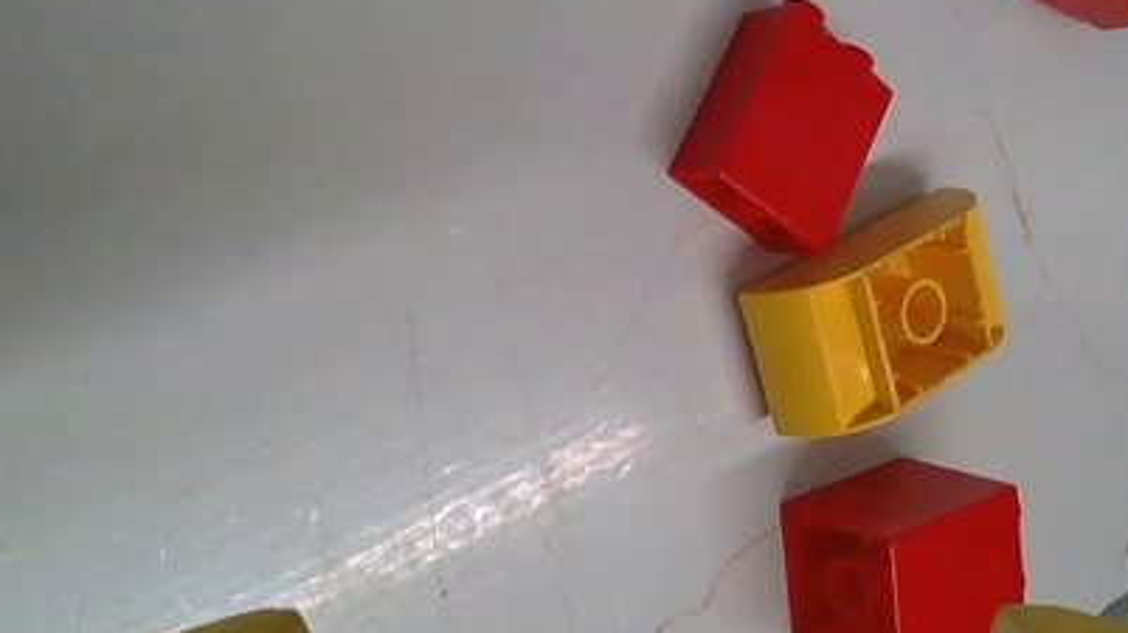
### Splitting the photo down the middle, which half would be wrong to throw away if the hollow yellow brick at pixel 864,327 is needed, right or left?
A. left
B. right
B

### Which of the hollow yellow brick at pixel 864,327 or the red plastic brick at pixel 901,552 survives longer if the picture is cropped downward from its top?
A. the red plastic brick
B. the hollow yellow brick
A

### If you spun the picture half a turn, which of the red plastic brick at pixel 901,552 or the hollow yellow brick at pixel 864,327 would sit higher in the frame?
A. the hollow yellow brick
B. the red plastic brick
B

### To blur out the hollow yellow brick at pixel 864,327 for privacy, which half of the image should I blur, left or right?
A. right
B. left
A

